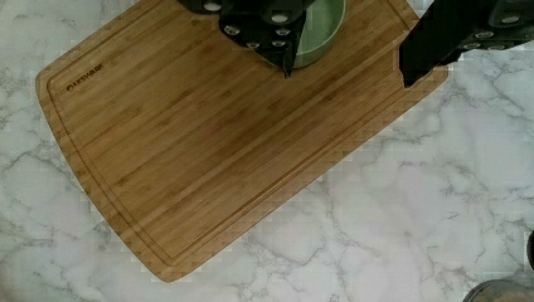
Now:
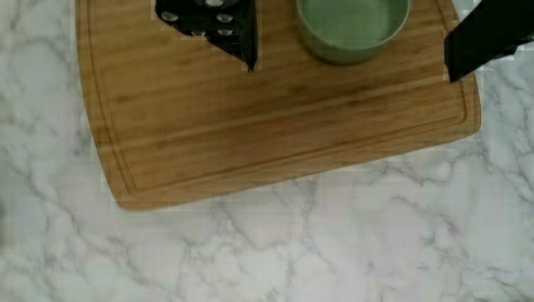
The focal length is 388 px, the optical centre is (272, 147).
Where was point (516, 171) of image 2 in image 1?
[497, 95]
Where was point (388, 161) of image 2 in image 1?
[381, 135]
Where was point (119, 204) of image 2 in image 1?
[162, 279]
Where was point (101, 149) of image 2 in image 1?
[123, 234]
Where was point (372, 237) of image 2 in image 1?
[397, 208]
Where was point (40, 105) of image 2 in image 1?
[50, 218]
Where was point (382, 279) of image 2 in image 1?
[422, 242]
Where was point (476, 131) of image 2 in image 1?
[447, 76]
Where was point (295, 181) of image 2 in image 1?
[308, 188]
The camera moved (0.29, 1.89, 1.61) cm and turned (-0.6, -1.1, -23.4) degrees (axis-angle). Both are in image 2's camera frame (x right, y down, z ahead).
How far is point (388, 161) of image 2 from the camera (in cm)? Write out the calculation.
Match in image 1: (381, 135)
Lens distortion: small
With the camera's turn undone = (381, 135) rotated by (0.6, 1.1, 23.4) degrees = (385, 177)
Parallax in y = 177 - 161 = 16 px
Pixels from centre = 177 - 147 = 30 px
Depth = (focal length · move down - pixels from centre · move ahead) / parallax = (388 · 1.89 - 30 · 1.61) / 16 = (733.32 - 48.3) / 16 = 685.02 / 16 = 42.8 cm
